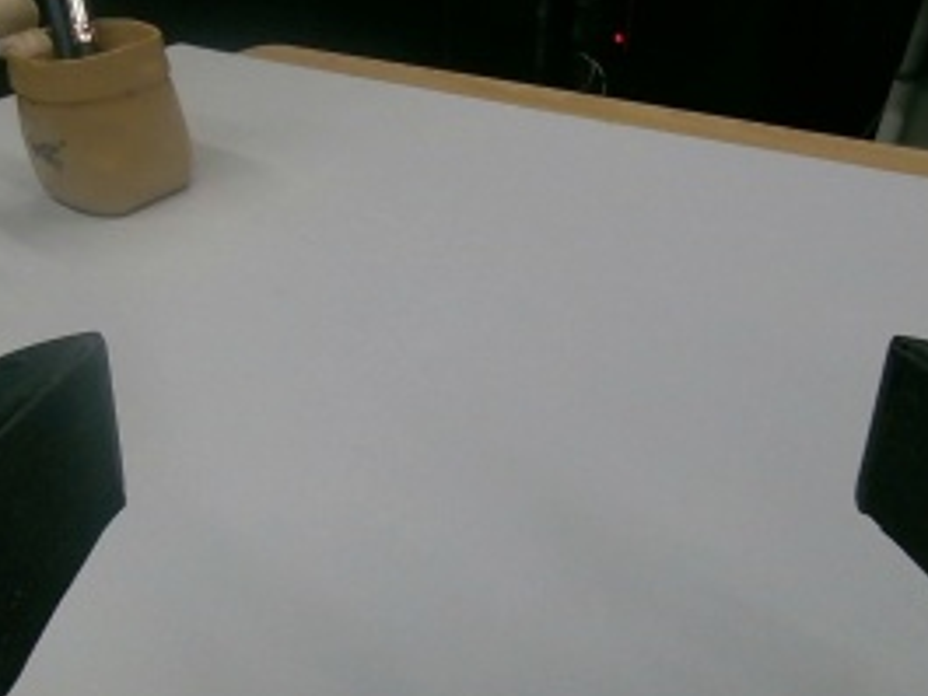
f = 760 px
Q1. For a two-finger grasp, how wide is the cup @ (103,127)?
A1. Roughly 7.3cm.

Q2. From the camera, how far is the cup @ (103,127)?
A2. It's about 34.9cm away.

